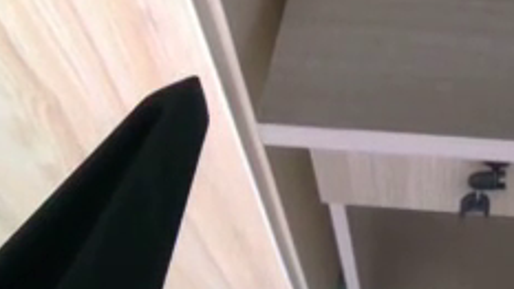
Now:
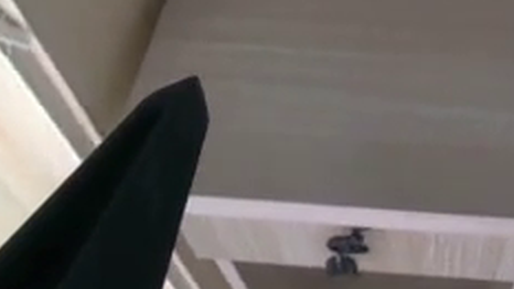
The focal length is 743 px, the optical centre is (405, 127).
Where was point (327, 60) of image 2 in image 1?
[461, 8]
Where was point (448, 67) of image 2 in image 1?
out of view
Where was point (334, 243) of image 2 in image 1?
[474, 179]
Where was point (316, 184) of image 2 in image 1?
[466, 119]
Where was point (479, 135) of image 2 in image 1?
out of view
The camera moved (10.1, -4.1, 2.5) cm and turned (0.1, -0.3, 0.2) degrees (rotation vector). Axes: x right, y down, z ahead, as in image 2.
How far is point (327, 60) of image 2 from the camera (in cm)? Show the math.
Match in image 1: (461, 8)
Lens distortion: small
Without the rotation = (461, 8) rotated by (-0.1, 0.3, -0.2) degrees = (464, 9)
Parallax in x = 464 - 327 = 137 px
Pixels from centre = 464 - 405 = 59 px
Depth = (focal length · move right - pixels from centre · move ahead) / parallax = (743 · 10.1 - 59 · 2.5) / 137 = (7504.3 - 147.5) / 137 = 7356.8 / 137 = 53.7 cm
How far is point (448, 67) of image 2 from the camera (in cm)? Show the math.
Match in image 1: out of view, so can't triangulate
Estimated depth ≈ 53.0 cm
